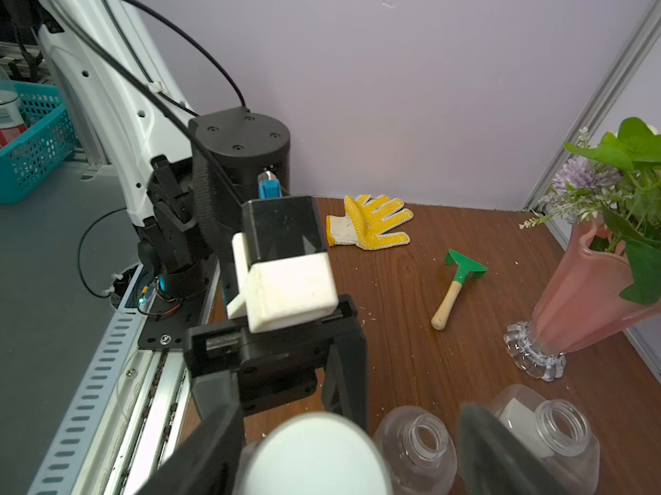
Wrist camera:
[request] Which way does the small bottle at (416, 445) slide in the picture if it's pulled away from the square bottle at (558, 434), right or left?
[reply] left
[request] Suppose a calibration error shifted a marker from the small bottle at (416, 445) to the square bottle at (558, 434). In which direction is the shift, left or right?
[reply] right
